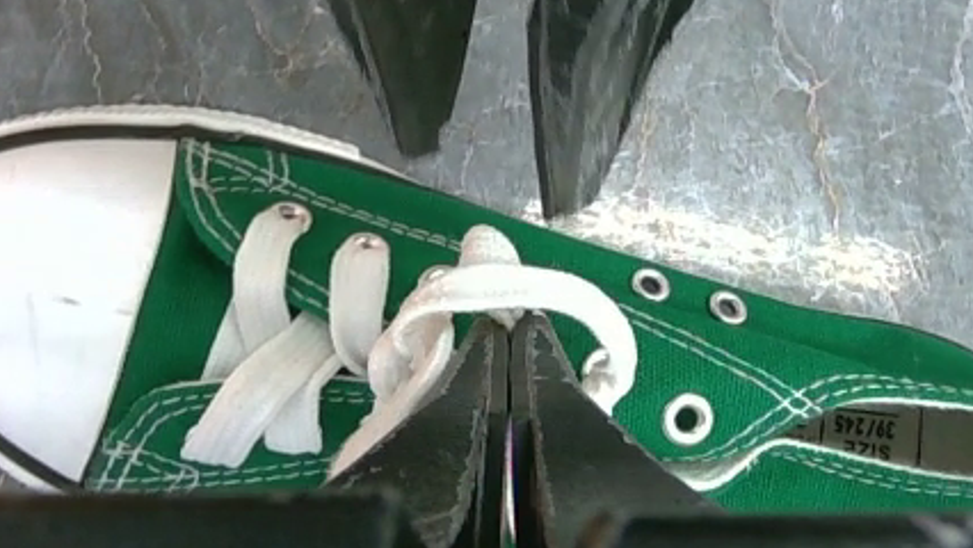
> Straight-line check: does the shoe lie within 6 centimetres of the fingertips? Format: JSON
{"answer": false}
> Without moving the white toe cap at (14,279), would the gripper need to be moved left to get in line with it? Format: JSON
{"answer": true}
